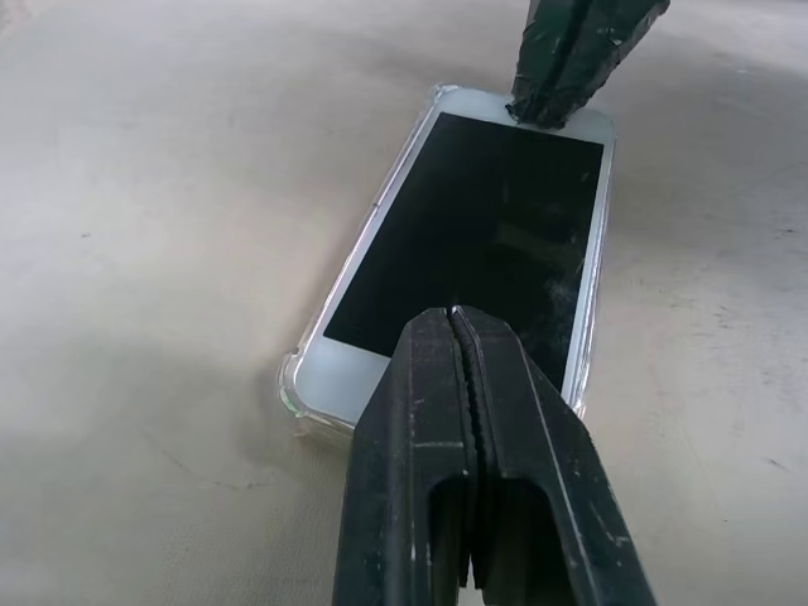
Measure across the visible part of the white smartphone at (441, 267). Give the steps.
True size: about 5.9 cm
Edge pixels: (349, 256), (595, 286)
Size in the image = sqrt((595 - 349)^2 + (286 - 256)^2) = 248 px
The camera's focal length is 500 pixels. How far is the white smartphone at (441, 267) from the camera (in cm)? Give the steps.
Distance from the camera = focal length * true size / size in the image = 500 * 5.9 / 248 = 11.9 cm
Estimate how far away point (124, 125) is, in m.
0.16
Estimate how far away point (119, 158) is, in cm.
14.8
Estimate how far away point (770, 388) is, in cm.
11.1
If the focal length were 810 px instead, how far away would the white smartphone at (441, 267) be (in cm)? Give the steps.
Distance from the camera = focal length * true size / size in the image = 810 * 5.9 / 248 = 19.3 cm
